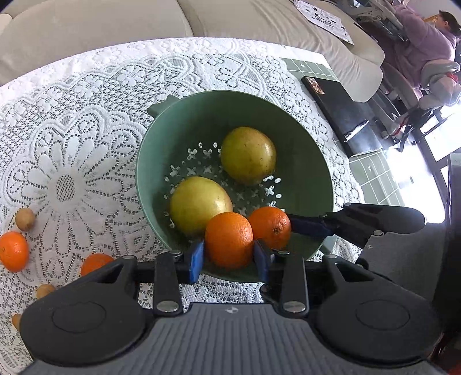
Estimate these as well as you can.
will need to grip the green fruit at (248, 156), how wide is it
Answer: About 0.065 meters, judging by the image.
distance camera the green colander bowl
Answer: It's 0.241 meters away.
